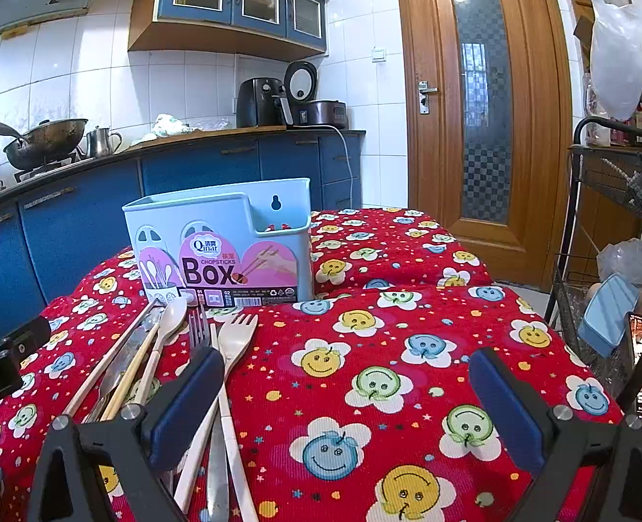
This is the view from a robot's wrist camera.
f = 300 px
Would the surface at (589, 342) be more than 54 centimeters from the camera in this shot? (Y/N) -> N
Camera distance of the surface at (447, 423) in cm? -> 12.9 centimeters
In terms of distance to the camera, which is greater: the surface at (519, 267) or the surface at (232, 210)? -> the surface at (519, 267)
